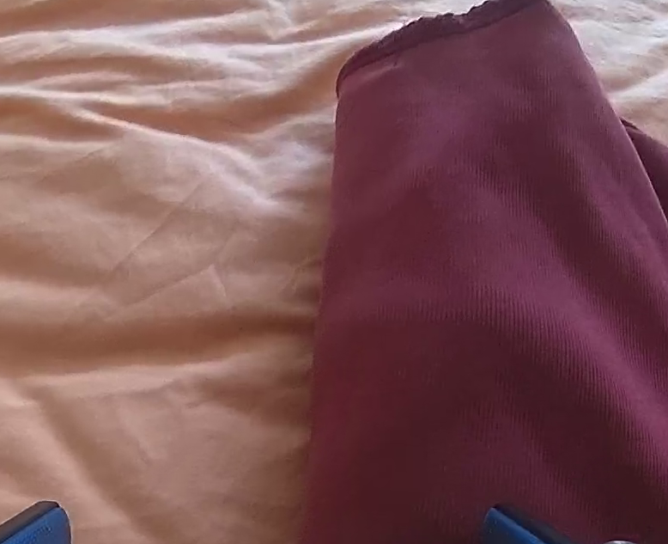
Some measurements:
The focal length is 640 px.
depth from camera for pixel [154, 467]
200 millimeters
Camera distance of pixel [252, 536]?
193 millimeters
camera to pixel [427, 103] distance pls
220 millimeters
